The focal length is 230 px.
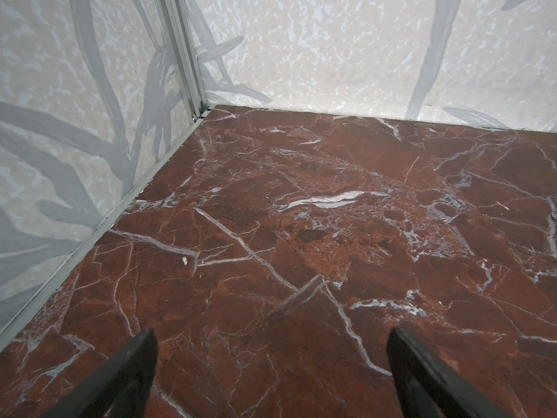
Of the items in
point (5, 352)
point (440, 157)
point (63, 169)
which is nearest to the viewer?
point (5, 352)

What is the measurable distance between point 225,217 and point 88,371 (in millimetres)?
153

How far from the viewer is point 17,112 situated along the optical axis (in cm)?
21.7

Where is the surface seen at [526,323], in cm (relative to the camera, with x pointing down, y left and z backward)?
(7.8, -18.1, -17.6)

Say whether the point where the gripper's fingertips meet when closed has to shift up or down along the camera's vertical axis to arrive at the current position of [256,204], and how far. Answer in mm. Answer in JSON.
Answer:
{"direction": "up", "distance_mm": 55}

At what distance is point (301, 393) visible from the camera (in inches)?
5.97

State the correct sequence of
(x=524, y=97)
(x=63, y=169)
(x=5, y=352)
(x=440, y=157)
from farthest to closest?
(x=524, y=97) → (x=440, y=157) → (x=63, y=169) → (x=5, y=352)

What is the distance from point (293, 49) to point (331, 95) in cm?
9.3

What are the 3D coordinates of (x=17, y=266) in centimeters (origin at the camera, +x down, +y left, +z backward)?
(5.5, 26.8, -23.4)

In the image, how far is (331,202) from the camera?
0.259m

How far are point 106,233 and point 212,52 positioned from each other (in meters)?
0.330

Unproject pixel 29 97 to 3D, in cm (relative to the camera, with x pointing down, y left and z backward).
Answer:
(-10.3, 24.5, -22.3)

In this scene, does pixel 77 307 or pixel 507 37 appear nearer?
pixel 77 307

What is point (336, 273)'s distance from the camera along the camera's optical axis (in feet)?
0.672

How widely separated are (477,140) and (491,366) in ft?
0.925

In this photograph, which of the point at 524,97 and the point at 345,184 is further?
the point at 524,97

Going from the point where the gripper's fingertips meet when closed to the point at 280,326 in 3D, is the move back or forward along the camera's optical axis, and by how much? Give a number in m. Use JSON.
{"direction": "forward", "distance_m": 0.083}

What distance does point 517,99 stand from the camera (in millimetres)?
353

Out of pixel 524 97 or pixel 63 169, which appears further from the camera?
pixel 524 97

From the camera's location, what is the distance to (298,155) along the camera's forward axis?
317 mm

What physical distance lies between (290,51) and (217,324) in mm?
382

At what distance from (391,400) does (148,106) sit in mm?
441

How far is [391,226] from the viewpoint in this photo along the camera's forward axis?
0.774ft

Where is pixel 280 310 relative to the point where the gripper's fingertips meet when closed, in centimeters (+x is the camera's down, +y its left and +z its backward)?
(2.4, -0.5, -9.1)

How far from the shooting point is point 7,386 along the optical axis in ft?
0.514

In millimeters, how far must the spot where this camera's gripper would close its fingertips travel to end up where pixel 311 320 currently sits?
95

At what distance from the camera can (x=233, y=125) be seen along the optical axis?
375 mm
